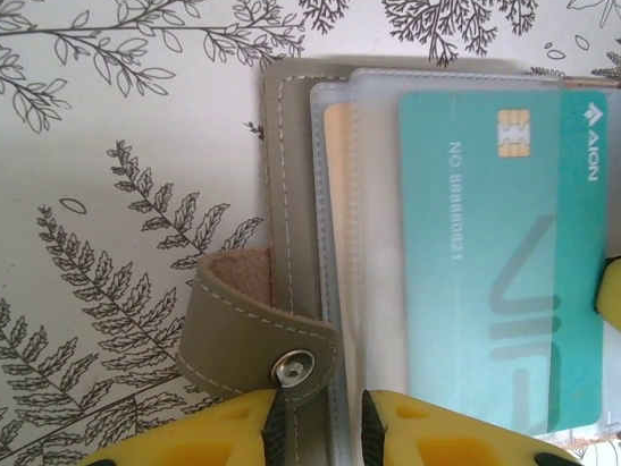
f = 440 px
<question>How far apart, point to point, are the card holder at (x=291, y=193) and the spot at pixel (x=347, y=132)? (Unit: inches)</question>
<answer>0.7</answer>
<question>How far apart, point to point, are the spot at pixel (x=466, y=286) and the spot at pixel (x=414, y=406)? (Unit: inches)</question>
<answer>1.4</answer>
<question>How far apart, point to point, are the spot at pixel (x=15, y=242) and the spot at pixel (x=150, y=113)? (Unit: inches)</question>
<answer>1.5</answer>
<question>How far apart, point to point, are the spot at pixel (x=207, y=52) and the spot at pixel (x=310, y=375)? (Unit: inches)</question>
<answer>2.9</answer>
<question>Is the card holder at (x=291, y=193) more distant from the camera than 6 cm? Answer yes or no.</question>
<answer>yes</answer>
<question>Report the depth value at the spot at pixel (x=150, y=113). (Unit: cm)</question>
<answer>9.5</answer>
